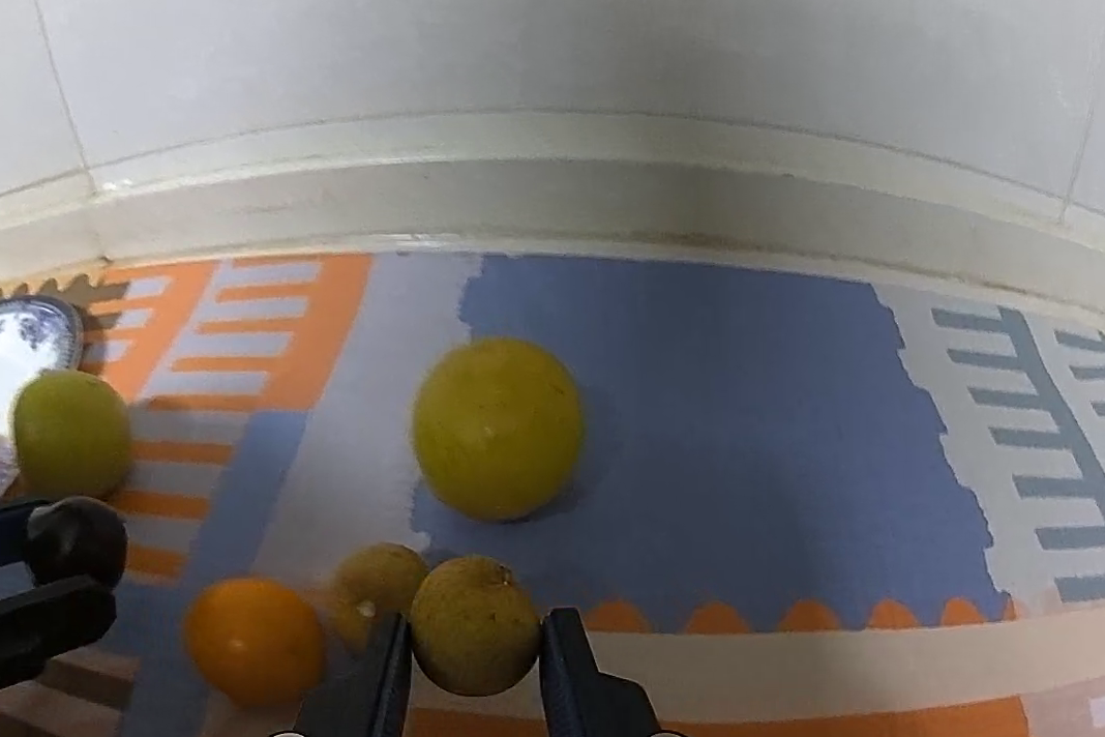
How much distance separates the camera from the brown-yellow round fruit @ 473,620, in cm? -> 11.1 cm
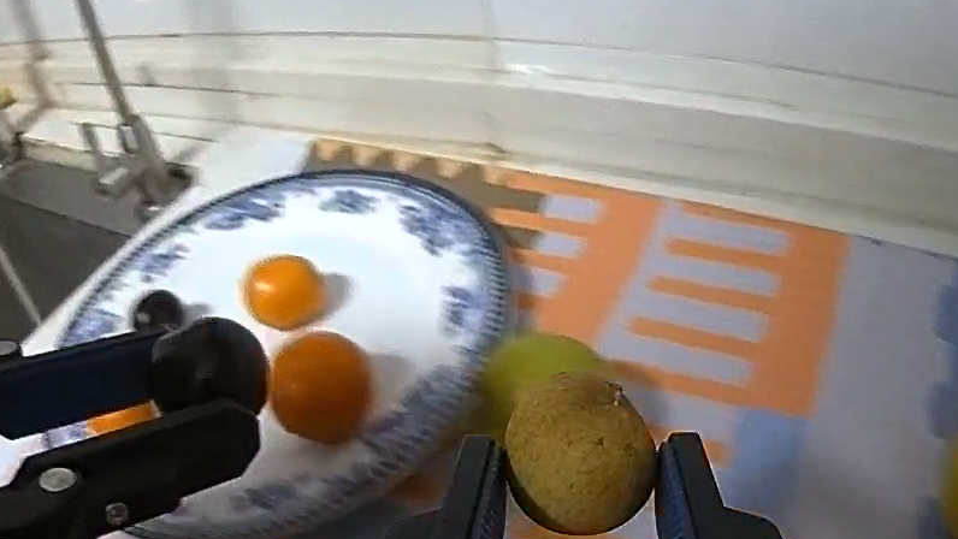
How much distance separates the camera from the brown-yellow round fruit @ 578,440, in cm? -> 11.1 cm
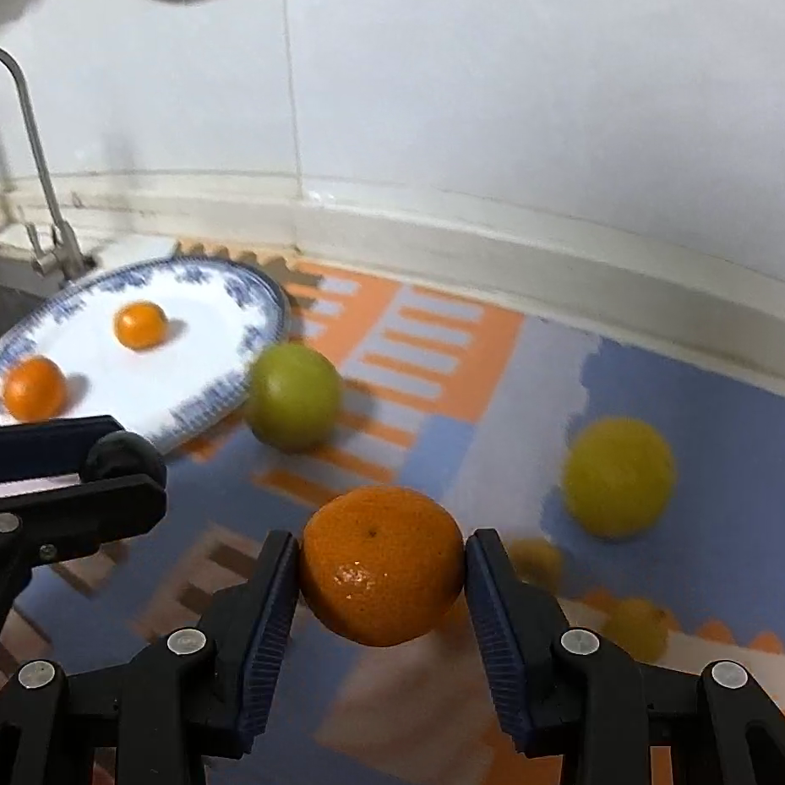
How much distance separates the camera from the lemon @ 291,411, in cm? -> 22.4 cm
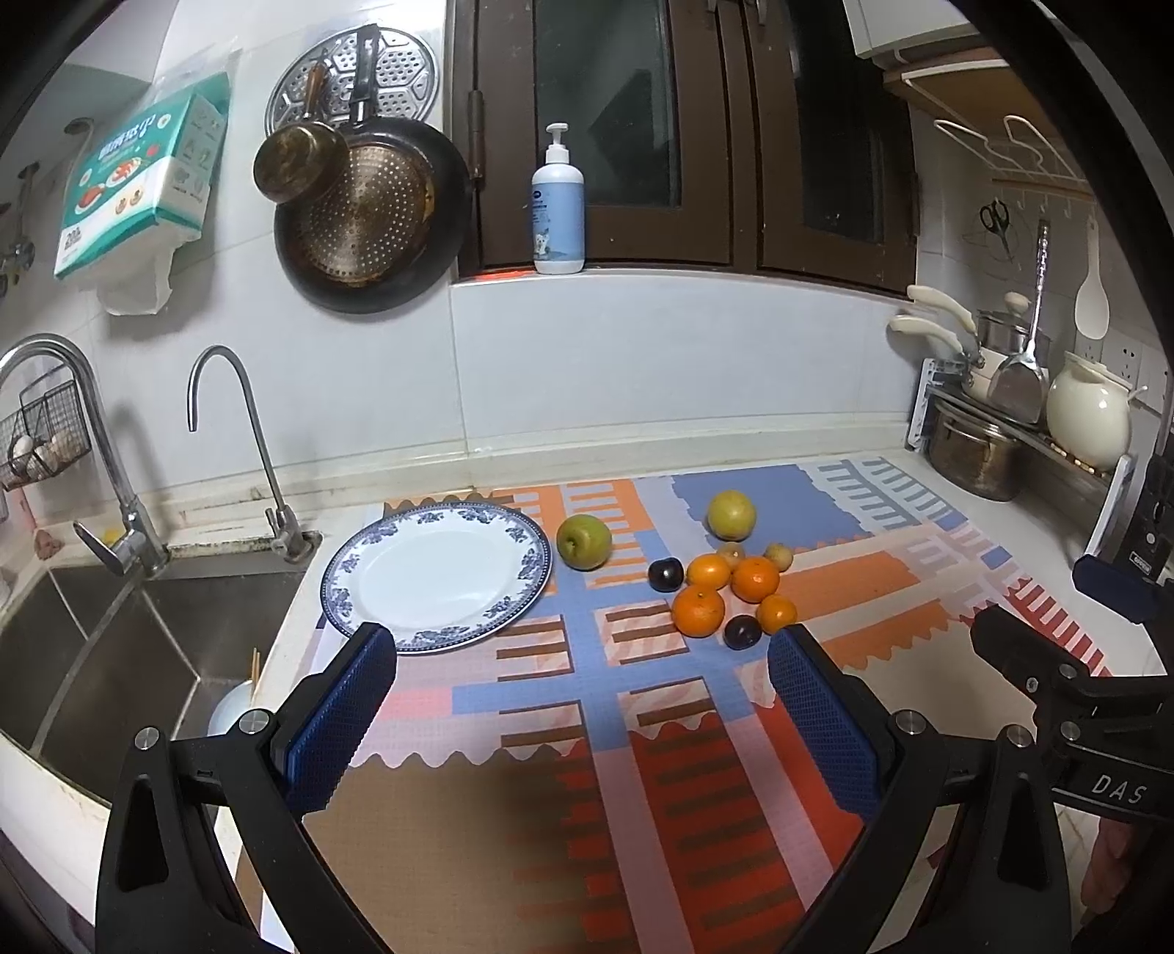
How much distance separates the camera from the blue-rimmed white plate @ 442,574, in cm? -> 39.5 cm
